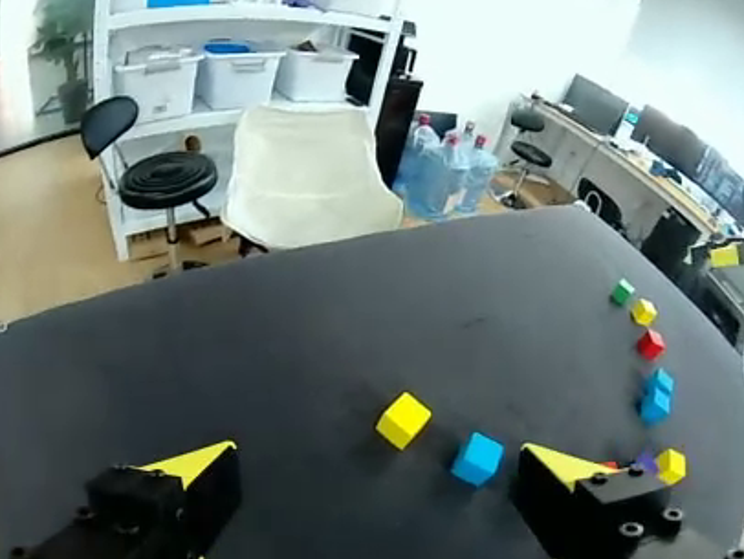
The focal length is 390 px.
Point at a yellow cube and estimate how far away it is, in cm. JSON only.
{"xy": [405, 418], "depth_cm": 30.2}
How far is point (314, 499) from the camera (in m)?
0.265
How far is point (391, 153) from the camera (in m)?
2.027
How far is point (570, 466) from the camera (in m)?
0.088
